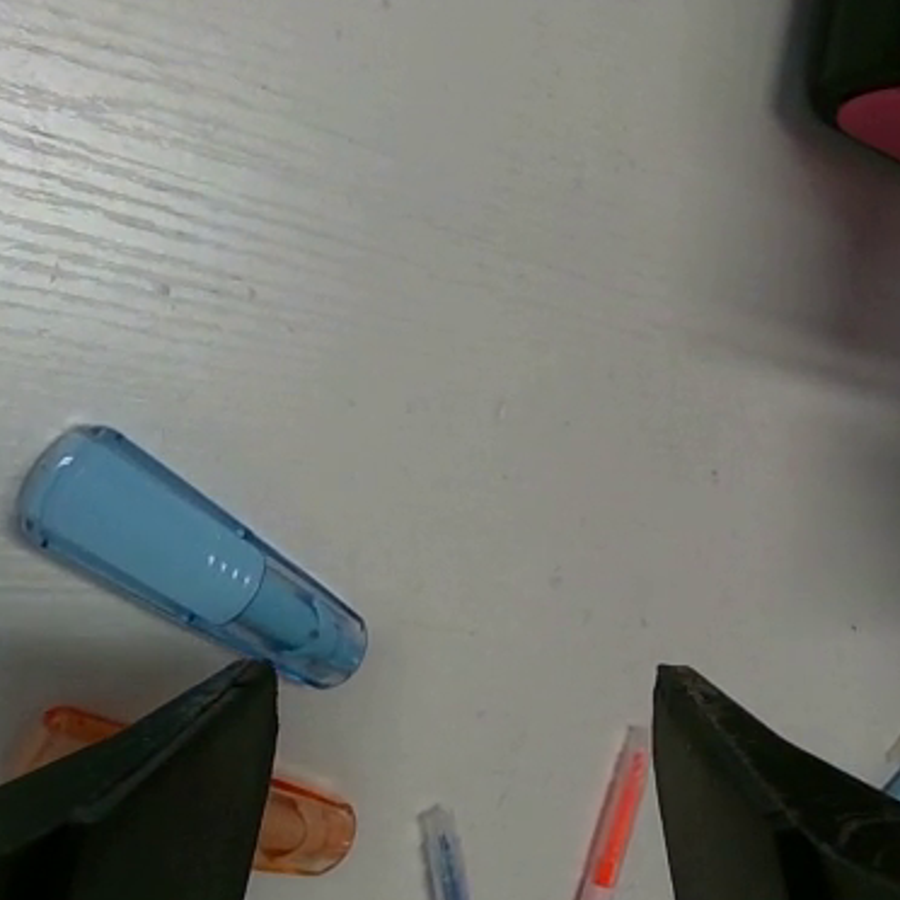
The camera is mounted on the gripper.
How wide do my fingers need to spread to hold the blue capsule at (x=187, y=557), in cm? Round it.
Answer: 3 cm or so.
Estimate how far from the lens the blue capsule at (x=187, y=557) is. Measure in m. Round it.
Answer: I'd estimate 0.20 m.
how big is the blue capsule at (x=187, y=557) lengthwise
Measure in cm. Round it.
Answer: My estimate is 9 cm.
